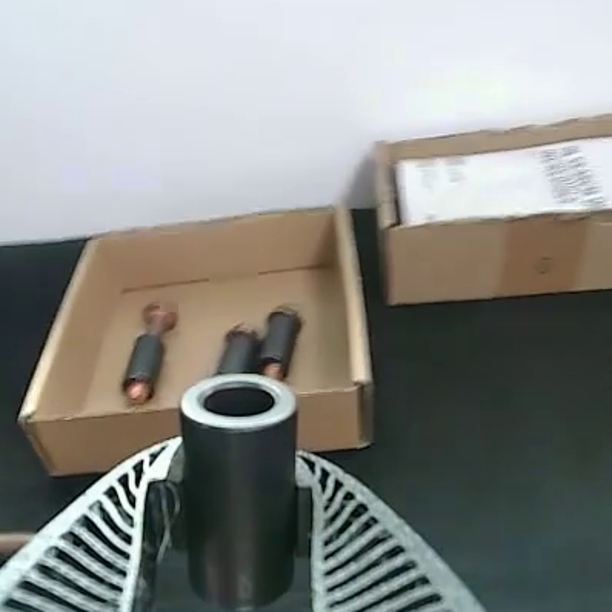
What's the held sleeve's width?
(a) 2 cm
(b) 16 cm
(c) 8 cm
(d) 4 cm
(a)
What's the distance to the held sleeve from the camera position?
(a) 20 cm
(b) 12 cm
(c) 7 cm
(b)
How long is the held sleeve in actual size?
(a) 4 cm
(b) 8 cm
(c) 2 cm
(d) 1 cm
(a)
